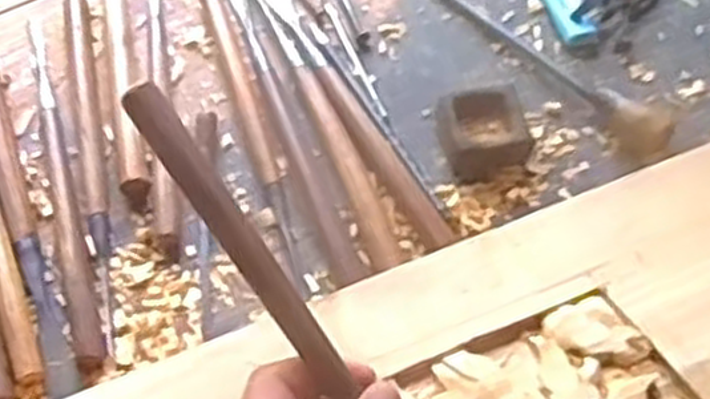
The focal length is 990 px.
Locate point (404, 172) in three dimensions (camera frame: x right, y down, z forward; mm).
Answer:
(30, -17, 609)

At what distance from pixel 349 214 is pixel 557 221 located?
12.0 cm

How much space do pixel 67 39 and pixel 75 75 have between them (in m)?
0.030

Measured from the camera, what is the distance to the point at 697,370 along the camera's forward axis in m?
0.512

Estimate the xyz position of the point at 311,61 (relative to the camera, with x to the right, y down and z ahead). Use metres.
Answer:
(-0.028, -0.090, 0.644)

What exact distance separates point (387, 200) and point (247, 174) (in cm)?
8.7

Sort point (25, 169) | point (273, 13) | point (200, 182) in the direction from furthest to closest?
point (273, 13), point (25, 169), point (200, 182)

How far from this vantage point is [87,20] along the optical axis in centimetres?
64.8

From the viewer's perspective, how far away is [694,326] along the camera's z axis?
1.712ft

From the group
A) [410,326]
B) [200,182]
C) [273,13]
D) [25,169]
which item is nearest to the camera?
[200,182]

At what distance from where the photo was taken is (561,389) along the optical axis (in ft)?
1.658

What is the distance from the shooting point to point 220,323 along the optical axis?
1.859ft

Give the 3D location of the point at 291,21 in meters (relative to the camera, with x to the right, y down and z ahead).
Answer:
(-0.043, -0.120, 0.666)

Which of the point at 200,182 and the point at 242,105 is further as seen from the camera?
the point at 242,105

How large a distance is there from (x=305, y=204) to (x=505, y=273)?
12.9 cm

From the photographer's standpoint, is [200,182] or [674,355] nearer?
[200,182]

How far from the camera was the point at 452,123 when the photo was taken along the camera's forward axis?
614 mm

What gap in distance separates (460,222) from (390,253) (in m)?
0.048

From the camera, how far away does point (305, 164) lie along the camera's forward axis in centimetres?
60.9

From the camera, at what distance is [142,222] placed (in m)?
0.589

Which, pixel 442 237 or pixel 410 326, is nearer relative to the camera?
pixel 410 326

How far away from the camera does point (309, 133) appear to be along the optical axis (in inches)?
24.33

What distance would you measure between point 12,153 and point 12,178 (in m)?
0.018
